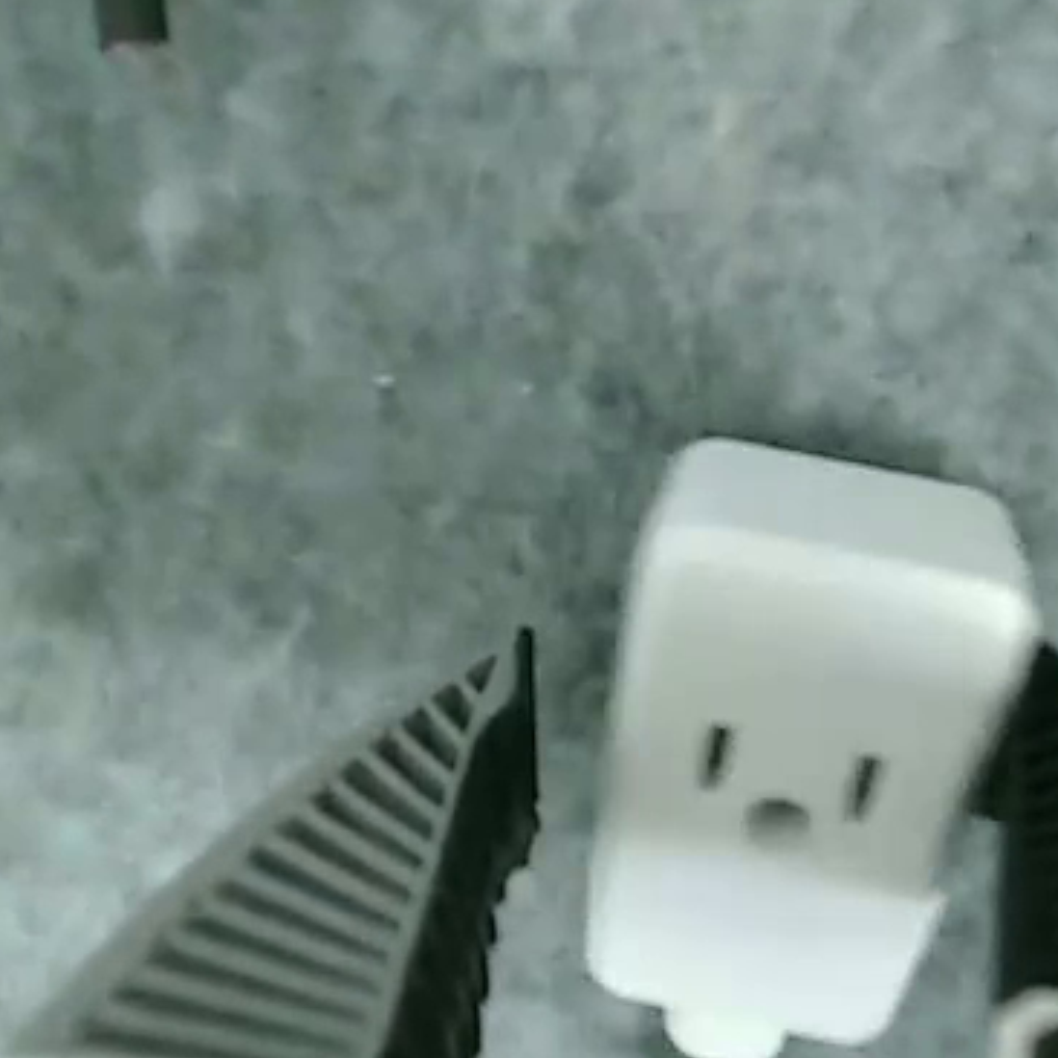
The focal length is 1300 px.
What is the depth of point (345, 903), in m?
0.090
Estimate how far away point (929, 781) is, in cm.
10.4
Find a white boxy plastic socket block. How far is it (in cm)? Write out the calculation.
Location: (831, 631)
Edge pixels: (610, 730), (964, 801)
Apparent size = √((964 − 610)² + (801 − 730)²) = 361 px
Physical size ≈ 2.9 cm
Distance = focal length × physical size ÷ apparent size = 1300 × 2.9 ÷ 361 = 10.4 cm
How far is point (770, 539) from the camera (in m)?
0.099
